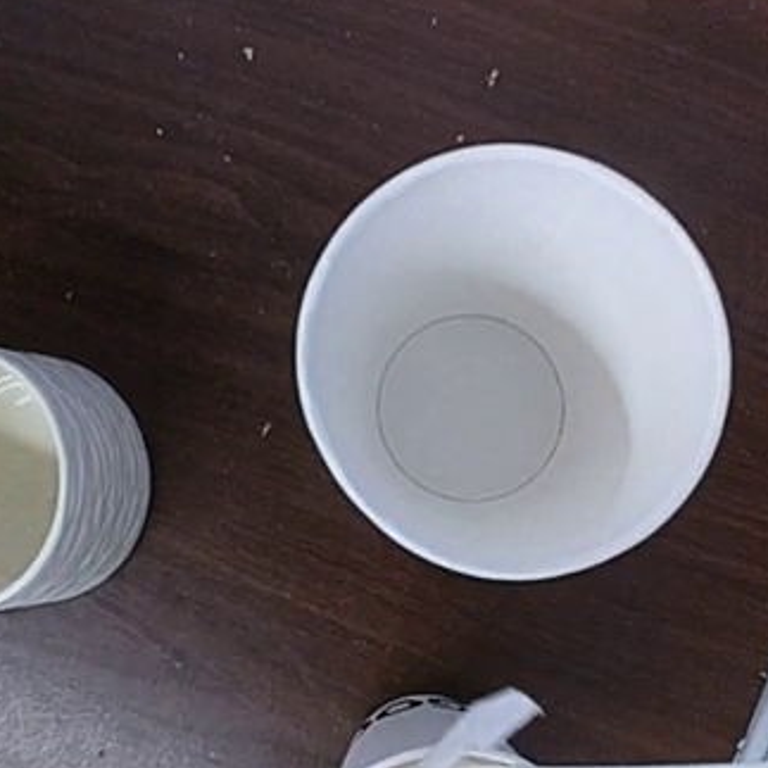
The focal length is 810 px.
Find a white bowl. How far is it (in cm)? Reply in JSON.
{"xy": [514, 357], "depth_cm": 26.3}
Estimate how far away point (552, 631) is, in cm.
33.2
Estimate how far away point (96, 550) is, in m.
0.271
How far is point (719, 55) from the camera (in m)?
0.360
